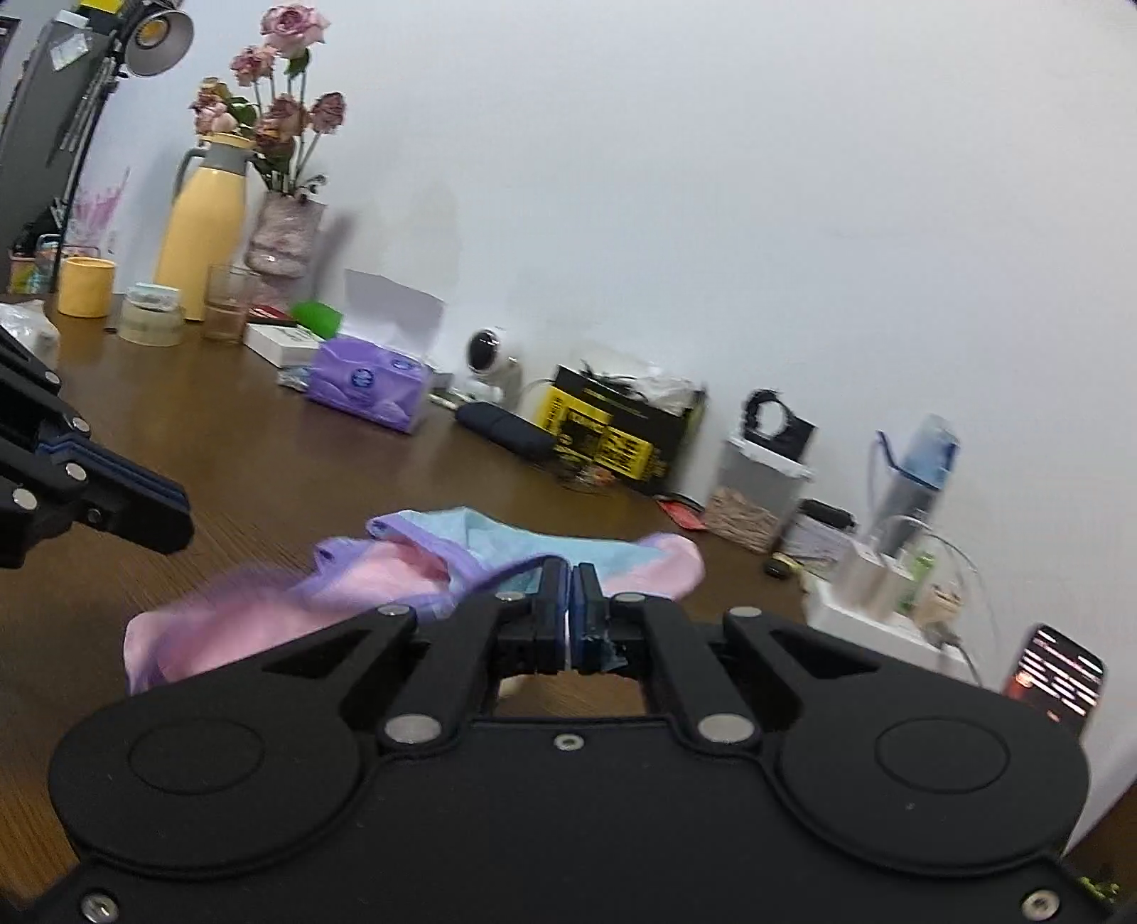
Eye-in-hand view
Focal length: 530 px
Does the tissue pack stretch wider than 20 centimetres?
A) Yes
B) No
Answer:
B
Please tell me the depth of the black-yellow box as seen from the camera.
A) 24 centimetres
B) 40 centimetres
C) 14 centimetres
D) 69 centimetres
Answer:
D
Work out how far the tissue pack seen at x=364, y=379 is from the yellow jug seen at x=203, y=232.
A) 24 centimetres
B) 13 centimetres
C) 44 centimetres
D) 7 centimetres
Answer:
C
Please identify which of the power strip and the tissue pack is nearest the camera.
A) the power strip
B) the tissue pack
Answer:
A
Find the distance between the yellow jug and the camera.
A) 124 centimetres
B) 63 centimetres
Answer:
B
